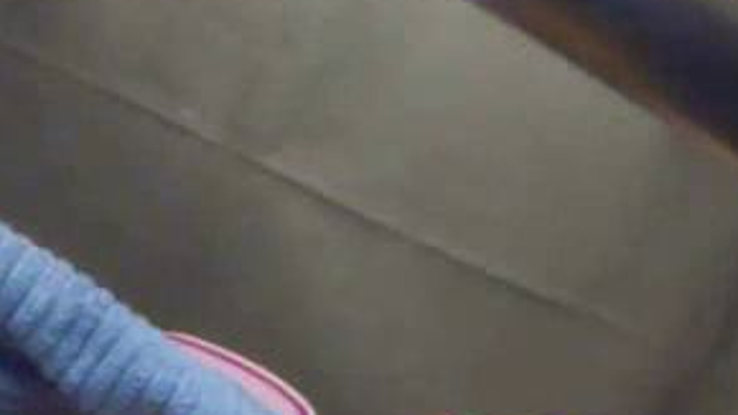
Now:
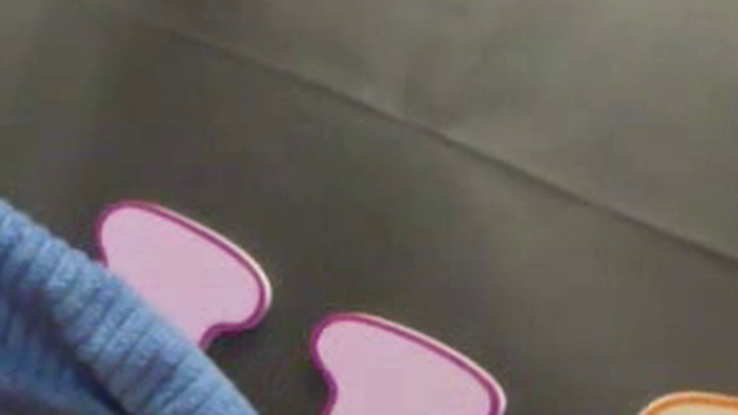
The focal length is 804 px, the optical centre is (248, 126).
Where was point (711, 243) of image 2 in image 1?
[517, 277]
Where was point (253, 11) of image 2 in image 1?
[80, 28]
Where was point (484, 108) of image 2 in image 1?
[300, 138]
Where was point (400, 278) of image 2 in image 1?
[213, 300]
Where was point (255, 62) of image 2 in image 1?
[78, 80]
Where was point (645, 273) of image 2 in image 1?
[451, 304]
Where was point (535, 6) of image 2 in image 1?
[358, 40]
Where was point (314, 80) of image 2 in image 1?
[135, 101]
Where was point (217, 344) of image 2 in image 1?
hidden
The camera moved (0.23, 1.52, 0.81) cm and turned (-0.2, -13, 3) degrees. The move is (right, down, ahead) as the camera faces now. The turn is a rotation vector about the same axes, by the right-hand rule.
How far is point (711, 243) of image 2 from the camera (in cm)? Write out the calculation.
In image 1: (517, 277)
Lens distortion: too large to triangulate
Depth ≈ 39.3 cm
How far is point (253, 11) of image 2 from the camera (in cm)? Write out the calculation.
In image 1: (80, 28)
Lens distortion: too large to triangulate
Depth ≈ 56.9 cm
